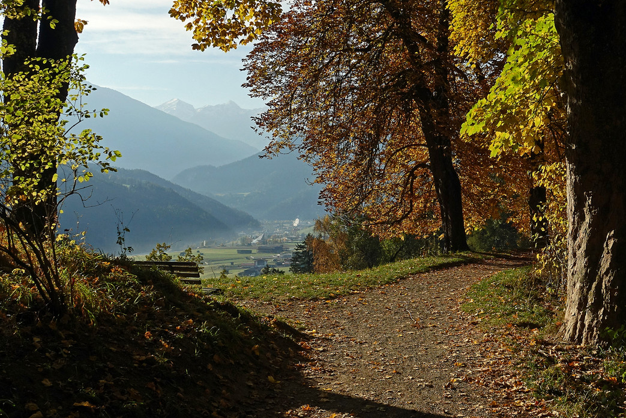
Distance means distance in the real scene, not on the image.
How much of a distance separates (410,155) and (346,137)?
12.1 feet

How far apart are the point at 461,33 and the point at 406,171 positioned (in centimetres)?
862

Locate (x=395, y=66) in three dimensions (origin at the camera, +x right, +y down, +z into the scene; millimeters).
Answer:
(2417, -4098, 15948)

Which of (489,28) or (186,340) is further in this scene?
(489,28)

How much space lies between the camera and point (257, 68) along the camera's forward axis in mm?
16747

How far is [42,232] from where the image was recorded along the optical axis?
6.23 metres

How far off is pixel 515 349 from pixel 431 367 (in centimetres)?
116

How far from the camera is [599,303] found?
21.2 ft

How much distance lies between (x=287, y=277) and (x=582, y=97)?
1029 centimetres

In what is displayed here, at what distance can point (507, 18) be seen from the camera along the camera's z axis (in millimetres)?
7797

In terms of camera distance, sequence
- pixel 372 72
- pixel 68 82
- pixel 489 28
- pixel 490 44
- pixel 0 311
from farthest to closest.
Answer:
pixel 372 72 > pixel 490 44 > pixel 489 28 > pixel 68 82 > pixel 0 311

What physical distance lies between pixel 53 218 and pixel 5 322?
4.22 feet

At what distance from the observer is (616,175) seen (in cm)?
616

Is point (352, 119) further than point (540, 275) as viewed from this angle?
Yes

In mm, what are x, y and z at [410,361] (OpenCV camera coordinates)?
(1365, 2127, 7663)

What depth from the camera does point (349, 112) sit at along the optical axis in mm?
16106

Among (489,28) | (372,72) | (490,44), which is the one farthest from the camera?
(372,72)

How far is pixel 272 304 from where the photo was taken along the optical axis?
11.6 meters

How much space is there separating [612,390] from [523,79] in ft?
13.0

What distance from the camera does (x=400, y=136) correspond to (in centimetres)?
1768

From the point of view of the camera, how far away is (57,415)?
4384 millimetres

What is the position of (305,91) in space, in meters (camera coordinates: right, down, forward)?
(-0.19, -3.39, 16.20)

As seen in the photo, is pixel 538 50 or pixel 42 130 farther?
pixel 538 50
